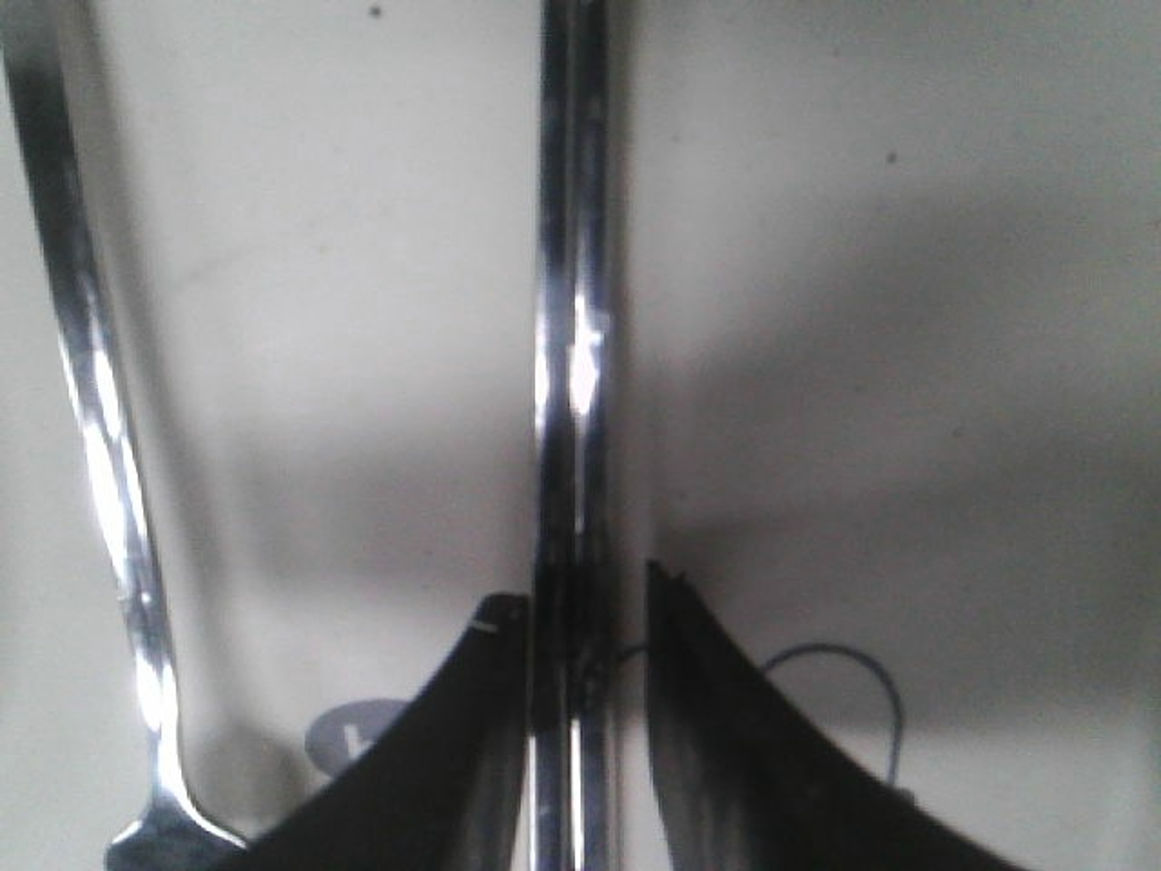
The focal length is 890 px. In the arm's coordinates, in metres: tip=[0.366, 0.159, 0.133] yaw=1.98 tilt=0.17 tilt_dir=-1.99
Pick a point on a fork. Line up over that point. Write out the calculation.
Fork: at (171, 835)
Where the gripper would land: (604, 627)
Offset right in the picture: about -0.061 m
Offset up in the picture: about -0.027 m
Picture right, in the arm's axes = (cos(yaw), sin(yaw)) = (cos(1.98), sin(1.98)) = (-0.398, 0.917)
Picture up, in the arm's axes = (-sin(yaw), cos(yaw)) = (-0.917, -0.398)
Move = offset right * picture right + offset up * picture up = -0.061 * (-0.398, 0.917) + (-0.027) * (-0.917, -0.398) = (0.049, -0.045) m
Goal = tip + move = (0.366, 0.159) + (0.049, -0.045) = (0.415, 0.114) m
Distance to move = sqrt(0.049^2 + (-0.045)^2) = 0.067 m
Lined up before moving (within 0.02 m)? 0.067 >= 0.02, so no
